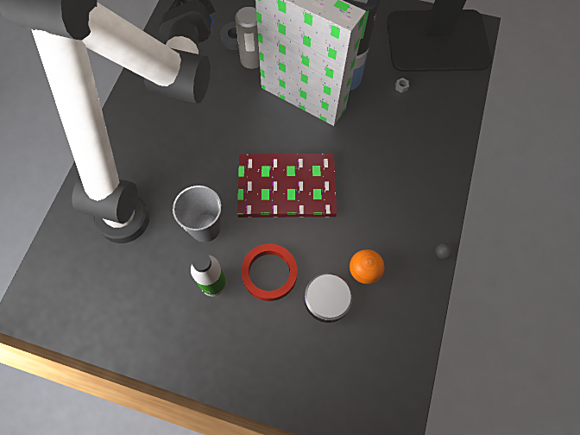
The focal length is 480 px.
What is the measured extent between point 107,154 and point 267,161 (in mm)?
329

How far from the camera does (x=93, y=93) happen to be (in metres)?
0.659

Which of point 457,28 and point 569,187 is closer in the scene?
point 457,28

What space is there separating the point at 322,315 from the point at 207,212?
0.298m

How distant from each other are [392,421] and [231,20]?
91.9 cm

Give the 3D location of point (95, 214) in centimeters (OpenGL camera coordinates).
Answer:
(-33.5, 0.5, -81.3)

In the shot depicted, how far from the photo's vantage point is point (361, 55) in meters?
0.954

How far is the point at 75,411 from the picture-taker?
58.95 inches

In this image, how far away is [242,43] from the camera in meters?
1.000

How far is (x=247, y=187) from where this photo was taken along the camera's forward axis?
37.13 inches

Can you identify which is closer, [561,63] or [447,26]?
[447,26]

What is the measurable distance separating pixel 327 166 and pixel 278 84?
0.678ft

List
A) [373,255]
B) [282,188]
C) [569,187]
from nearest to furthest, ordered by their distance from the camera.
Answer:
[373,255], [282,188], [569,187]

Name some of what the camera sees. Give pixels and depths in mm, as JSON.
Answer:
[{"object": "box", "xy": [309, 53], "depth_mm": 864}, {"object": "book", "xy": [286, 185], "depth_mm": 946}, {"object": "can", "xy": [328, 298], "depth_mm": 848}]

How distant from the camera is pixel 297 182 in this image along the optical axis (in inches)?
37.35

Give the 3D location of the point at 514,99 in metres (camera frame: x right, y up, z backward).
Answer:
(0.901, 0.473, -1.954)

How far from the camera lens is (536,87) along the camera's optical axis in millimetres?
1977

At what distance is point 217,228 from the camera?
88.3 cm
